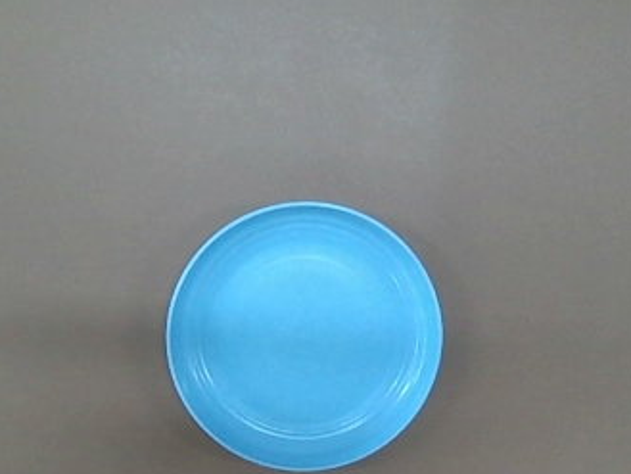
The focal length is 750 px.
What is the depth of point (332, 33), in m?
0.520
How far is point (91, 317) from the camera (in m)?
0.552
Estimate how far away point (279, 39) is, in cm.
52.0
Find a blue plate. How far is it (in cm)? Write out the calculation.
Position in the image: (305, 334)
Edge pixels: (167, 336), (442, 336)
Span in the image = 442 − 167 = 275 px
True span ≈ 19.6 cm
Depth = focal length × true span ÷ span in the image = 750 × 19.6 ÷ 275 = 53.5 cm
